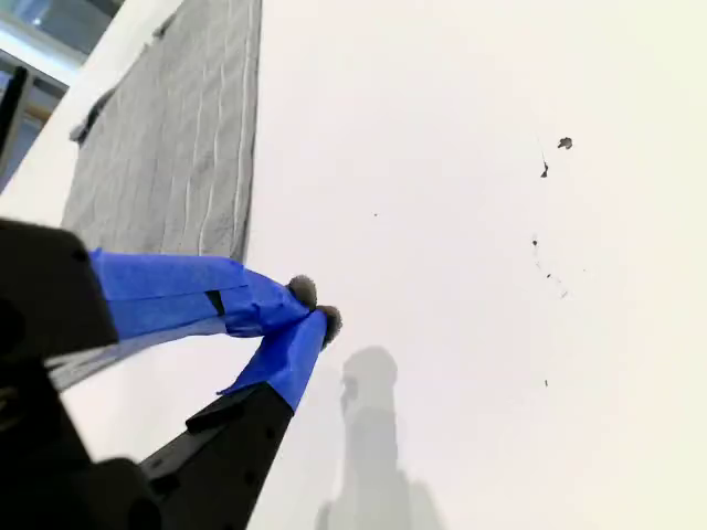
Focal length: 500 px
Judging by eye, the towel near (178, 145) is 0.33 metres from the camera.
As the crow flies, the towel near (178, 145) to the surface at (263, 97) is 0.10 metres.
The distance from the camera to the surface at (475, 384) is 0.13 metres.
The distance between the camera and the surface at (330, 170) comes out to 0.20 metres.
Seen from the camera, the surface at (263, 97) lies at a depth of 0.27 metres.
